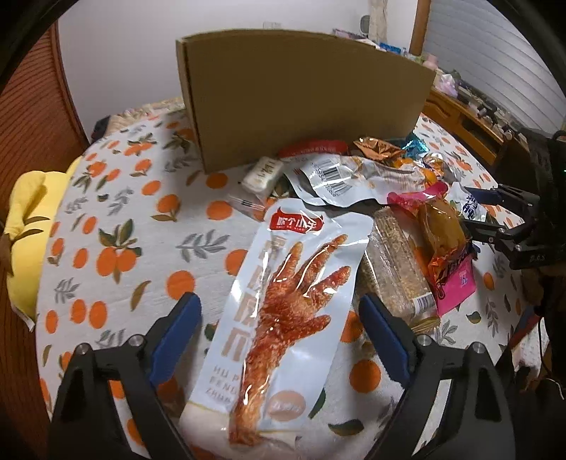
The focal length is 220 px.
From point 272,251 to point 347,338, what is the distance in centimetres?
7.1

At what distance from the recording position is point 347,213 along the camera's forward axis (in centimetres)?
14.2

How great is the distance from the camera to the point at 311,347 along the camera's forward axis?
0.099 metres

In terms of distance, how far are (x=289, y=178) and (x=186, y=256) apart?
0.103 m

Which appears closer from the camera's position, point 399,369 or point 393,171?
point 399,369

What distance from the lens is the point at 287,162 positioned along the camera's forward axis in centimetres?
19.3

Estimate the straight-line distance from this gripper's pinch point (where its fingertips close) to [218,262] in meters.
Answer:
0.046

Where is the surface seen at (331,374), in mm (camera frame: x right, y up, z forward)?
(29, -79, 103)

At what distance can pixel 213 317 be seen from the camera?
0.119 metres

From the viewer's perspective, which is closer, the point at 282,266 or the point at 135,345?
the point at 135,345

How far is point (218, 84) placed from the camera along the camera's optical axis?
12.3 cm

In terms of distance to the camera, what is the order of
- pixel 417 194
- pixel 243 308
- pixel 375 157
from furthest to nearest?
pixel 375 157 > pixel 417 194 > pixel 243 308

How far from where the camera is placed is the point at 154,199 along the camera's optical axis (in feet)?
0.557

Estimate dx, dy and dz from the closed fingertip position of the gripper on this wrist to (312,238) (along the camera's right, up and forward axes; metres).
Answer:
(0.019, 0.033, 0.001)

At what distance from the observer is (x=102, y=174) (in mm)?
191

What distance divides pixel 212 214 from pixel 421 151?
264 millimetres

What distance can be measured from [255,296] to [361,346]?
71 mm

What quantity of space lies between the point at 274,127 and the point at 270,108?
0.071ft

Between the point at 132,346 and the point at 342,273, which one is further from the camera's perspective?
the point at 342,273

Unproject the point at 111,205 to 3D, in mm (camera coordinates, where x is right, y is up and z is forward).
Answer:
(-165, 29, 164)

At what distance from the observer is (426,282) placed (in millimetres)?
117

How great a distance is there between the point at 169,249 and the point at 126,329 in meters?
0.067

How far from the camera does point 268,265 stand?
127 millimetres

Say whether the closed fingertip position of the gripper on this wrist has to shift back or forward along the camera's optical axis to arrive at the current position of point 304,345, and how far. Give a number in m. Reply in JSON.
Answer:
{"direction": "back", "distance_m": 0.031}

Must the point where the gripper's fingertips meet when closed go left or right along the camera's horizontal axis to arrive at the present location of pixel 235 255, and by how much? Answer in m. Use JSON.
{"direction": "left", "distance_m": 0.031}

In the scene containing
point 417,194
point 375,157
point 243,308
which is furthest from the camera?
point 375,157

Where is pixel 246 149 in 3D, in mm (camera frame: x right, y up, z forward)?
(-32, 78, 185)
